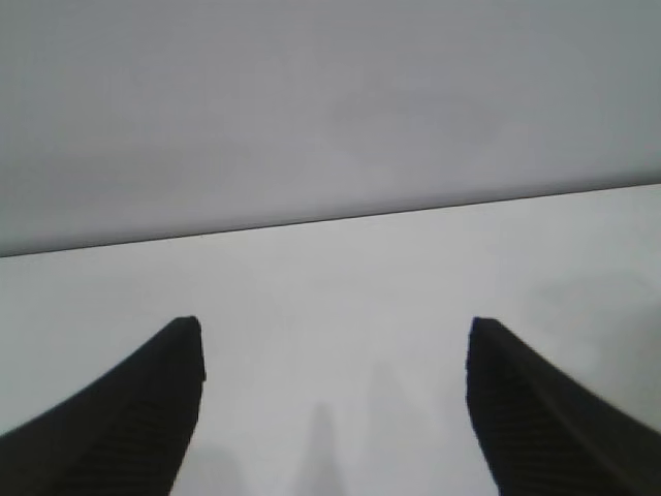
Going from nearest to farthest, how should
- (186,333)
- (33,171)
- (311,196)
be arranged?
(186,333), (33,171), (311,196)

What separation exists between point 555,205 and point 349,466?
23.0 centimetres

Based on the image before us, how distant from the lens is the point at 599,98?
326 mm

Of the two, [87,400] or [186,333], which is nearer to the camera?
[87,400]

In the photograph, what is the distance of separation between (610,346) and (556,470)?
0.280 meters

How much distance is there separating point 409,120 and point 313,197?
0.078 metres

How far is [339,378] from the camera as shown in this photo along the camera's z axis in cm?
29.2

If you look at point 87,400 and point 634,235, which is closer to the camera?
point 87,400

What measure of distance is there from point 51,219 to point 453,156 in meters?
0.239

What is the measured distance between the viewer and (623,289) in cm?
34.9

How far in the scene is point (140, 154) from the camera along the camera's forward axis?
277 millimetres

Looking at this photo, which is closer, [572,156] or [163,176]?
[163,176]

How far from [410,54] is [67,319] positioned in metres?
0.228

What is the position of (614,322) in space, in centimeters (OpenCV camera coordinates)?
(17.3, 5.5, 33.5)

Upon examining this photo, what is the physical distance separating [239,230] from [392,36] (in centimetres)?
14.9

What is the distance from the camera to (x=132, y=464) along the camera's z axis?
0.084 meters

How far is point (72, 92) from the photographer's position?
0.241 metres

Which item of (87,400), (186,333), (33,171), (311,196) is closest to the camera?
(87,400)

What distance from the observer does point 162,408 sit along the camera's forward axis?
0.097 metres

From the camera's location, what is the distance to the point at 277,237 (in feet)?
1.096

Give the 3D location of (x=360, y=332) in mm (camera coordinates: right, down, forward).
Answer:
(14, 57, 308)

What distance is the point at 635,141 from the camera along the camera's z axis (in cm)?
36.8

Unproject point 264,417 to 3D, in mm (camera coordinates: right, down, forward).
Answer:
(-37, 95, 276)
